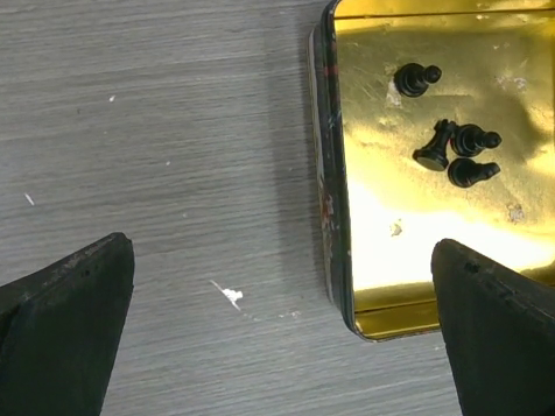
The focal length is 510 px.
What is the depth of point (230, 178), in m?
0.28
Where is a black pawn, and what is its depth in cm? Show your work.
Pixel: (465, 171)
Endpoints: (447, 170), (491, 177)
Size in the image = sqrt((491 - 447)^2 + (177 - 170)^2) = 45 px
True size: about 2.7 cm
Distance = focal length * true size / size in the image = 510 * 2.7 / 45 = 30.6 cm
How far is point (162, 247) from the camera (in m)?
0.28
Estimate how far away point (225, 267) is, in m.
0.28
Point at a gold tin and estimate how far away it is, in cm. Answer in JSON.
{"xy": [538, 51], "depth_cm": 30.2}
